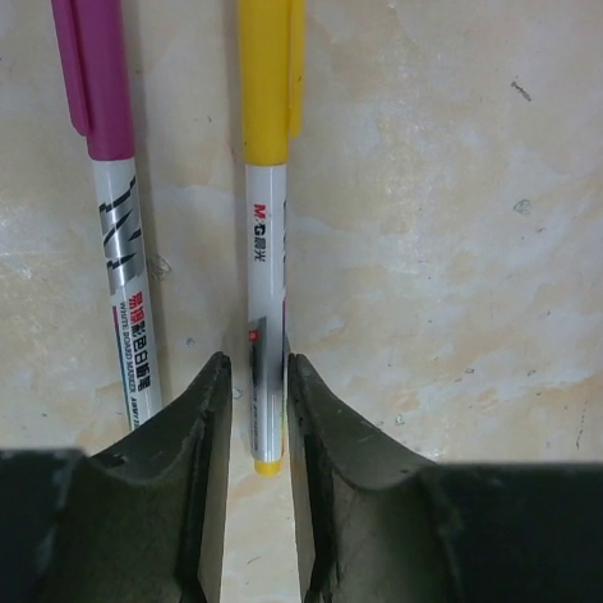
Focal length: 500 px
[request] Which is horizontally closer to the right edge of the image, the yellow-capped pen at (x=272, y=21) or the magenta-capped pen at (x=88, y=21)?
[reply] the yellow-capped pen
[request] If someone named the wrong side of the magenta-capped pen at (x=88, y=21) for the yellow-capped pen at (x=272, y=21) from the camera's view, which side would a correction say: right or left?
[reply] right
